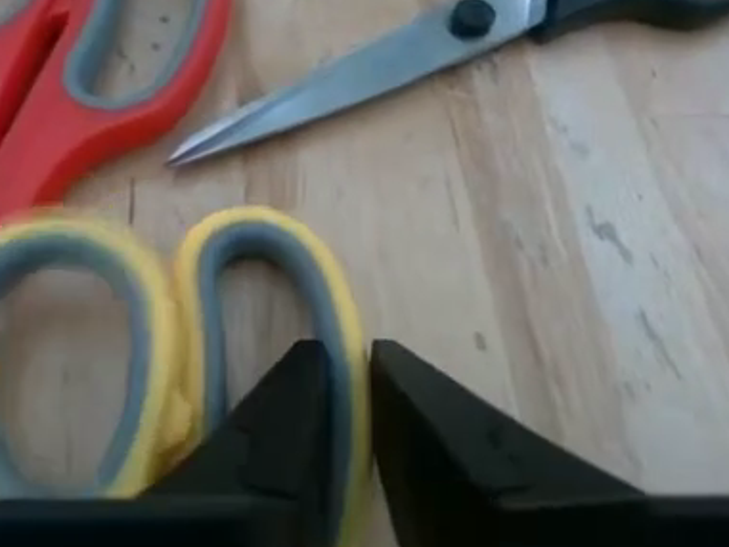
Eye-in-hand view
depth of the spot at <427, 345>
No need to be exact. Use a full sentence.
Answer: The z-distance from the camera to the spot at <427, 345> is 9 cm.
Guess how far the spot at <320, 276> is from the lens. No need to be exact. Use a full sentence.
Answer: The spot at <320, 276> sits 9 cm from the camera.
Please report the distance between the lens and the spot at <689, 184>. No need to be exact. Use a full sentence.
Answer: From the look of it, the spot at <689, 184> is 11 cm from the camera.
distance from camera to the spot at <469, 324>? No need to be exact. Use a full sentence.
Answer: Seen from the camera, the spot at <469, 324> lies at a depth of 10 cm.
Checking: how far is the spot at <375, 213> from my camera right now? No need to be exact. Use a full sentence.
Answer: Relative to the camera, the spot at <375, 213> sits at a depth of 10 cm.
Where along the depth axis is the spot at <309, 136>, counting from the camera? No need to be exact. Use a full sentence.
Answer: The range from the camera to the spot at <309, 136> is 10 cm.
